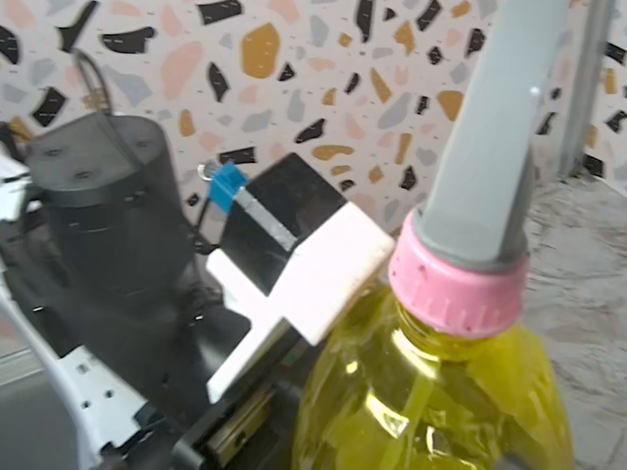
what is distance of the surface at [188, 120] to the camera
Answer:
67.4 cm
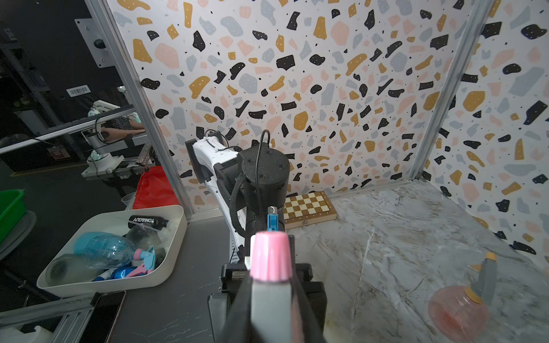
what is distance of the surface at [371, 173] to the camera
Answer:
86.5 cm
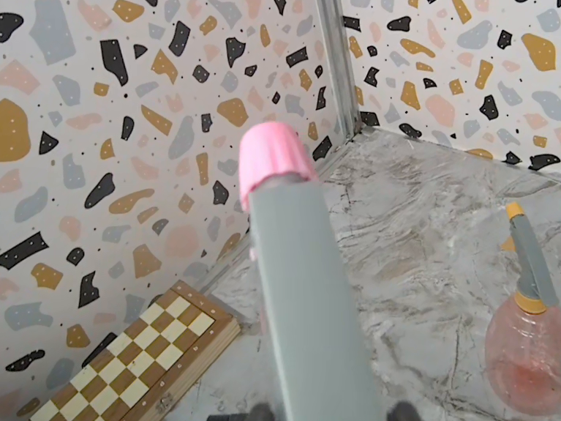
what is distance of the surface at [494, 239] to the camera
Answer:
67.0 cm
